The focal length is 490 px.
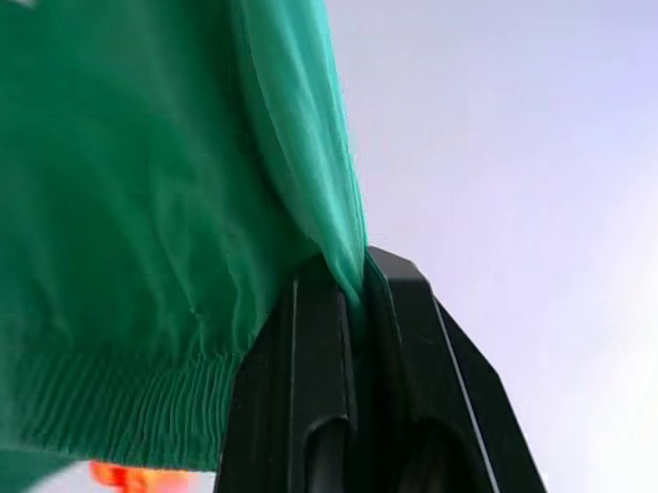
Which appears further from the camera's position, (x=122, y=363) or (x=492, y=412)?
(x=122, y=363)

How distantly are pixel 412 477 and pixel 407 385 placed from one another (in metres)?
0.012

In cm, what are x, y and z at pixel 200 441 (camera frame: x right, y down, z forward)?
(-2.5, 3.8, 9.3)

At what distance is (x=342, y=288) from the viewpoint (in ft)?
0.244

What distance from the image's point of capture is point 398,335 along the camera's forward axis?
0.218 feet

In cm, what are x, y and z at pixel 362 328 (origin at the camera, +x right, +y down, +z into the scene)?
(0.5, 1.2, 7.4)

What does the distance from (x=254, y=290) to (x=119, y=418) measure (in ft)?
0.133

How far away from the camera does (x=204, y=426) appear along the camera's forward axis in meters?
0.093

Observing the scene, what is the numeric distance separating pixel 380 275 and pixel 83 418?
0.241ft

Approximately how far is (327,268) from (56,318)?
7.8 centimetres

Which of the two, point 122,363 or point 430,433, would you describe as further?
point 122,363

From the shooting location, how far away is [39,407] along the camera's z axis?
0.105 meters

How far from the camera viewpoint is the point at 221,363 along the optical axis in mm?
98

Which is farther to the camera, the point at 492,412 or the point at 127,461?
the point at 127,461

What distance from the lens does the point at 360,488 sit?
0.216 ft

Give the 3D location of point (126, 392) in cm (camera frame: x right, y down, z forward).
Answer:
(-4.3, 3.1, 10.2)

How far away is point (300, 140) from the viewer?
0.239ft

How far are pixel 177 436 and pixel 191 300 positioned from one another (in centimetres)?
2.8

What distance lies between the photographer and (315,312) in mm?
69

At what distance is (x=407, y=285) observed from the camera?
73 mm

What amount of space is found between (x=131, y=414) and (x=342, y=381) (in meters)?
0.061
